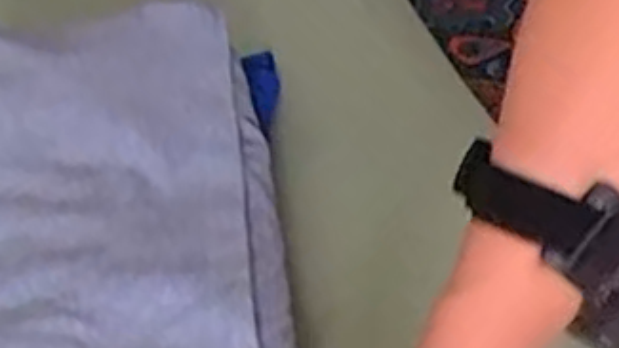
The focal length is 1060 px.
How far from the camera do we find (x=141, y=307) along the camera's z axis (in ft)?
1.605

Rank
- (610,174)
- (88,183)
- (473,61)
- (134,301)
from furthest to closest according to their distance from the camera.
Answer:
(473,61) > (88,183) > (134,301) > (610,174)

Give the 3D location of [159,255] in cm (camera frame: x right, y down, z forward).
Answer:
(-7.0, 3.9, 51.1)

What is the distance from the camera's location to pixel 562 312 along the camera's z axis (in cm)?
36.8

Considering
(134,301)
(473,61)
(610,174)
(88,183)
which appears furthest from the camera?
(473,61)

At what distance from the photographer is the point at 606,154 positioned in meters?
0.354

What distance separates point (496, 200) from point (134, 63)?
0.896ft

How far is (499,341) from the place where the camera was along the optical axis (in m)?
0.364

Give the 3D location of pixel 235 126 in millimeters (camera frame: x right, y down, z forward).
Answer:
(-39, -25, 576)

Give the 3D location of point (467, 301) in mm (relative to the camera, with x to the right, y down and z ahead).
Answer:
(56, 45, 369)

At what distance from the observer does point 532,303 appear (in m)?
0.363

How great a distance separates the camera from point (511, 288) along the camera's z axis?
36.4 centimetres

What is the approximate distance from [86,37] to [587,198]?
0.336m

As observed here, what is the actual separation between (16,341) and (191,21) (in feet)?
0.698

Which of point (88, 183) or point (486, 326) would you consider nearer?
point (486, 326)

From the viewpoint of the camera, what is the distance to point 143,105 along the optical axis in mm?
575

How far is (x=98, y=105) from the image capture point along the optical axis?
0.572m

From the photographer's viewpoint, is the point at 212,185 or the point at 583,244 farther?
the point at 212,185

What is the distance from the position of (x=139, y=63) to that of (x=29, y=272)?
137 millimetres

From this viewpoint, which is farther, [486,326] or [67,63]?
[67,63]

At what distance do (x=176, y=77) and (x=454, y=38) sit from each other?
80.0 centimetres

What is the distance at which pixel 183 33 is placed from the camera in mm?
604

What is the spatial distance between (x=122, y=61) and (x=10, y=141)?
0.072 metres
